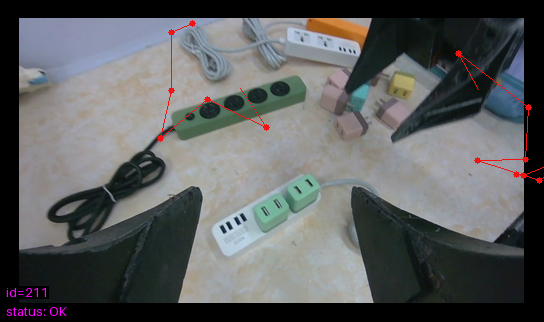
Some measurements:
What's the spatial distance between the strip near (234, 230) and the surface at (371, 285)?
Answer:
25.0 cm
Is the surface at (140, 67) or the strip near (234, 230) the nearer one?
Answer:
the strip near (234, 230)
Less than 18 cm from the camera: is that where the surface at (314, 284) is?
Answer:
no
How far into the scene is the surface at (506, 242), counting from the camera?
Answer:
36.9 cm
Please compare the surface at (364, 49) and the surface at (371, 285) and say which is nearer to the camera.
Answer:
the surface at (371, 285)
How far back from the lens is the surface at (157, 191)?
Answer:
40.5 cm
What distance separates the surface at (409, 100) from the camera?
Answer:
50.6 cm
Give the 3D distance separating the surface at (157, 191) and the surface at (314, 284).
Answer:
27.3 cm
